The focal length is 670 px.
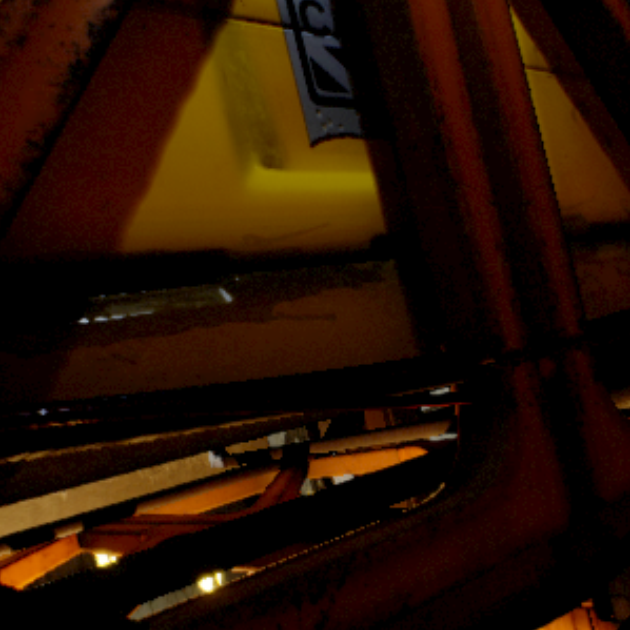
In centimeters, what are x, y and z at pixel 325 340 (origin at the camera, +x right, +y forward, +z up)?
(2, 102, -4)

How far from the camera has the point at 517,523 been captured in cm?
93

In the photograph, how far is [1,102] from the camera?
26.6 inches

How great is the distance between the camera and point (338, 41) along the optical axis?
119 centimetres

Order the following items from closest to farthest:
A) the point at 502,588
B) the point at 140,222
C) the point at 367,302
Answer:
the point at 140,222
the point at 502,588
the point at 367,302

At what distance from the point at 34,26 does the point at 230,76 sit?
37cm

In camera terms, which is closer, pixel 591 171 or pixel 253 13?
pixel 253 13

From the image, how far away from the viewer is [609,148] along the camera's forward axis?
63.9 inches

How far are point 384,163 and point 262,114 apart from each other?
0.24 m

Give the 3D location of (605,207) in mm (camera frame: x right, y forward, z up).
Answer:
(665, 1556, 234)

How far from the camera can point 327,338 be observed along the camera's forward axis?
3.34 ft

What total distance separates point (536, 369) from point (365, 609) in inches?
18.7

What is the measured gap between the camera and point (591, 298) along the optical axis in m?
1.44

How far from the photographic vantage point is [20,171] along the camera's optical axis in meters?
0.67

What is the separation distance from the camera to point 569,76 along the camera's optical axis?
5.21 feet

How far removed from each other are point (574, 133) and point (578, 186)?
0.41ft

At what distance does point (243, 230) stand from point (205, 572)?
27.3 inches

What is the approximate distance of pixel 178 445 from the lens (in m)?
0.84

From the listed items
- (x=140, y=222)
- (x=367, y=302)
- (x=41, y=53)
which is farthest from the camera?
(x=367, y=302)

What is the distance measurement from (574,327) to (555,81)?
2.27 ft

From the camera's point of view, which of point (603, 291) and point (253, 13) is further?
point (603, 291)

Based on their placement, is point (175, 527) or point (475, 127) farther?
point (175, 527)

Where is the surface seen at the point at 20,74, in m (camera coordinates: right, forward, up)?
(-0.28, 0.69, 0.22)
